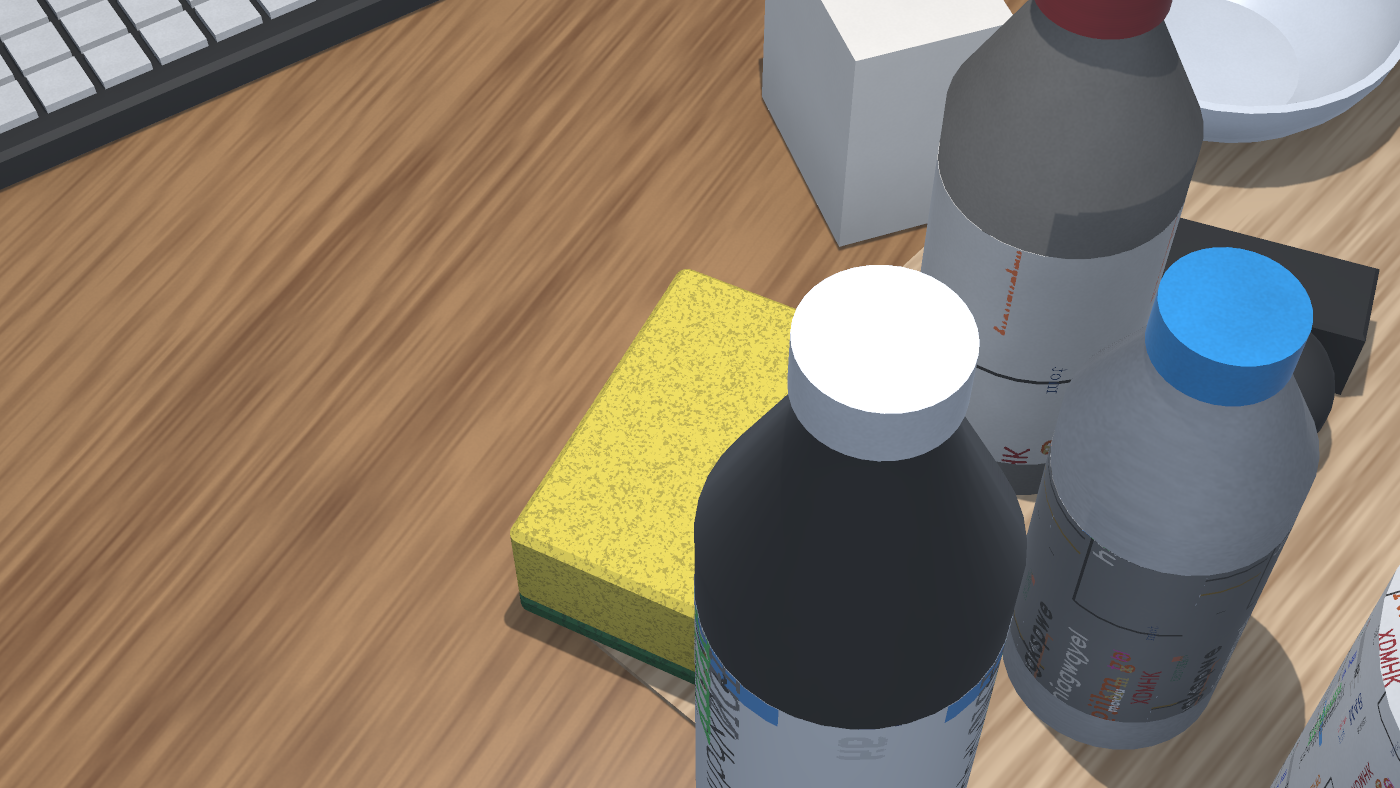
How far away from the viewer does pixel (175, 14) sit, in millimetres? No need to be exact. Write numbers in words.

five hundred ninety-seven millimetres

Which is nearer in depth, the bottle seen at (1165, 504) or the block seen at (868, 99)?

the bottle

Pixel (1386, 669) further away than pixel (1015, 63)? (yes/no)

no

I'm trying to figure out if pixel (1234, 80) or pixel (819, 291) is closer to the camera. Which?

pixel (819, 291)

Between pixel (1205, 232) and pixel (939, 654), what's closest to the camera?

pixel (939, 654)

Can you measure the bottle seen at (1165, 504) to the block seen at (868, 99), in millimetres? No need to be exact. Write numbers in words.

one hundred seventy-four millimetres

What's the 3D distance pixel (175, 14) to pixel (1205, 232), in millimetres? No need to be exact. Write numbers in words.

three hundred twenty-eight millimetres

how far is it pixel (1386, 669) to pixel (819, 291)
(in millimetres) No need to be exact. Write numbers in words.

one hundred twenty-six millimetres

